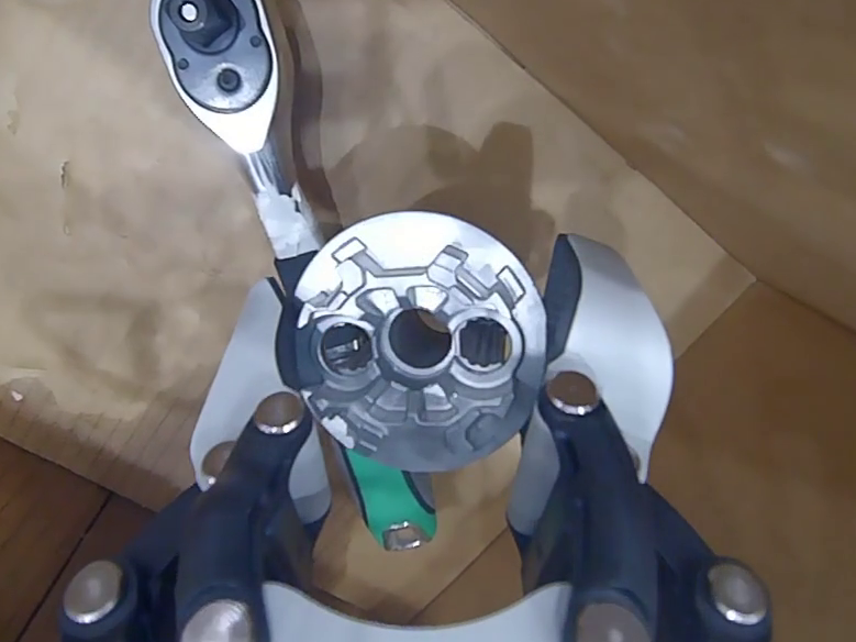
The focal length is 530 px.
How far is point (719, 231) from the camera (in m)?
0.17
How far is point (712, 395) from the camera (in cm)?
18.7
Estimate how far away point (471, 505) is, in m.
0.22
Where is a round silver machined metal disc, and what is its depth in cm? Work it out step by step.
Position in the image: (415, 285)
Edge pixels: (417, 212), (426, 470)
Size in the image = sqrt((426 - 417)**2 + (470 - 212)**2) = 258 px
Real size ~ 5.2 cm
Distance from the camera = focal length * real size / size in the image = 530 * 5.2 / 258 = 10.7 cm
